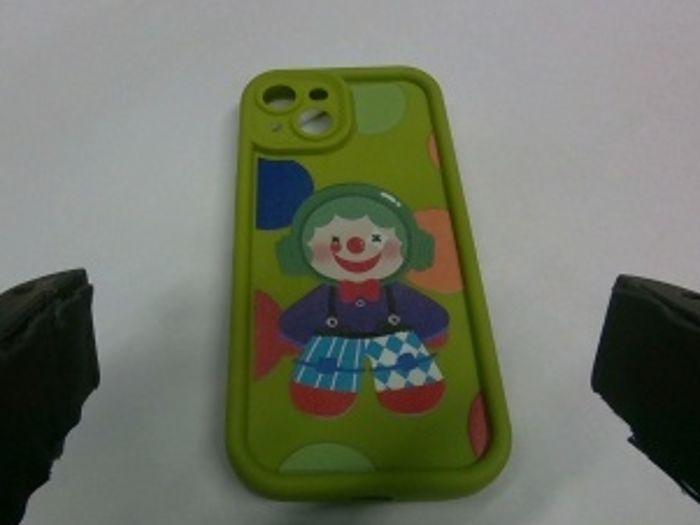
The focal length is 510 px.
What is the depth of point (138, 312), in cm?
16.4
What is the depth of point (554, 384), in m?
0.149
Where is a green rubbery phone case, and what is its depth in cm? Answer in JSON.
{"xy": [368, 419], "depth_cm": 13.5}
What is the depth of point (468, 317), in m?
0.147
